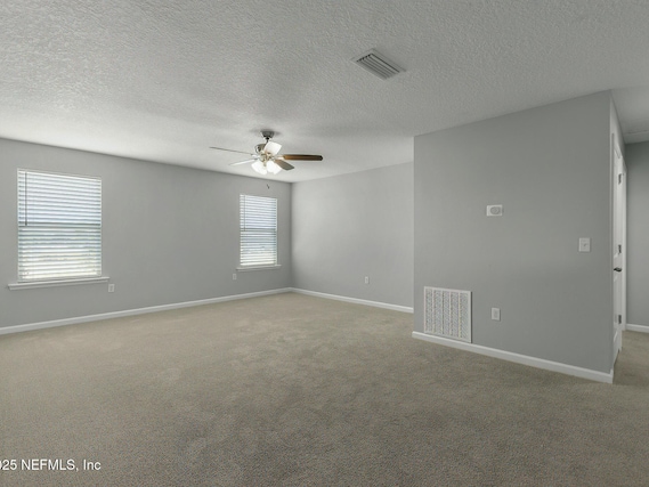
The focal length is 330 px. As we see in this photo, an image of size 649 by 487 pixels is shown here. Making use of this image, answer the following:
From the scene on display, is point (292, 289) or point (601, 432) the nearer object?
point (601, 432)

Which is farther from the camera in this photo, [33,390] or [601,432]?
[33,390]

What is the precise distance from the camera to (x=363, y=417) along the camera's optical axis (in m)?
2.29

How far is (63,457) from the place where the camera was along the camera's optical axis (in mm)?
1969

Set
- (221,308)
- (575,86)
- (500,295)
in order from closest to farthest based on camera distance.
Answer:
(575,86) < (500,295) < (221,308)

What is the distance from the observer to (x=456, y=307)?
147 inches

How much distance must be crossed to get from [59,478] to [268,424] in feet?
3.63

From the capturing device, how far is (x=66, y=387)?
288 cm

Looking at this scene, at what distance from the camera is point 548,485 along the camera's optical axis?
162cm

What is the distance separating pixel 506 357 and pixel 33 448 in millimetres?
3809

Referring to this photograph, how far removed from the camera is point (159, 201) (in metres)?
5.75

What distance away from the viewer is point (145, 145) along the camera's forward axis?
4.65 m

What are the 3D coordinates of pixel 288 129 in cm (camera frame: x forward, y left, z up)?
(392, 42, 134)

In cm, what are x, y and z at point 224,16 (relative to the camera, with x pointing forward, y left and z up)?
(192, 57, 130)

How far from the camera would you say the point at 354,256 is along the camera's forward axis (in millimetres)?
6498

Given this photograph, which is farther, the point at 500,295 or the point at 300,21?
the point at 500,295

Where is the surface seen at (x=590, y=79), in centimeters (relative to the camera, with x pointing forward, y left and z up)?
(253, -212, 131)

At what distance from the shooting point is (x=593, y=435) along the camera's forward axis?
201 cm

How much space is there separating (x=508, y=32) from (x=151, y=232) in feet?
18.2

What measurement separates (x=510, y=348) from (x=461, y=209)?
5.11 ft

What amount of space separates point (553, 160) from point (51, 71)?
4.26 meters

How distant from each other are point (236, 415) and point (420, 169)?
3276mm

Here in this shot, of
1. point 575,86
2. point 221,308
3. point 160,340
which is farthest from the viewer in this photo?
point 221,308
